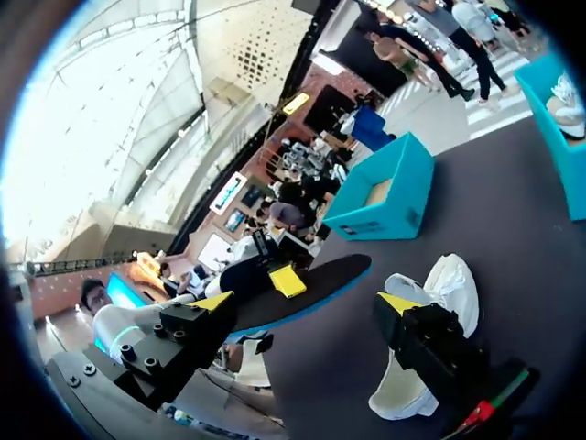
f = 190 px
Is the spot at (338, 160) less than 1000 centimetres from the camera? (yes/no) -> Yes
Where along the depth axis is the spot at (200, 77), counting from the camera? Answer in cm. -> 373.4 centimetres
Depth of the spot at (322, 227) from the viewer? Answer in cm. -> 205.7 centimetres
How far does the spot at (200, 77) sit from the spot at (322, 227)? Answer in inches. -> 223.7 inches
